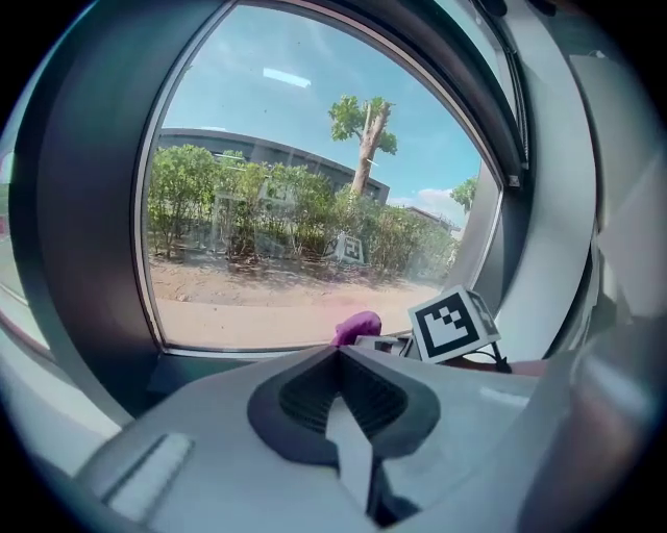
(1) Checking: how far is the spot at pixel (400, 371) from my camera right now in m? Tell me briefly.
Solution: The spot at pixel (400, 371) sits about 0.07 metres away.
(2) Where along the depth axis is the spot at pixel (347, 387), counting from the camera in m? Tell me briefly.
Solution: Estimated at 0.09 metres.
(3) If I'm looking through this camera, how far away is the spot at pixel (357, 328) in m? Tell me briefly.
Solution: Roughly 0.25 metres.
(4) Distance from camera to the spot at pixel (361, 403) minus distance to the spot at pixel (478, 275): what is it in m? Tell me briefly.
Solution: My estimate is -0.39 metres.
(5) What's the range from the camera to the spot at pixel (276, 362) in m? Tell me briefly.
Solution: About 0.08 metres from the camera.
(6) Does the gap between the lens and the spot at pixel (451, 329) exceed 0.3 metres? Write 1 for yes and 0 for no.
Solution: 0
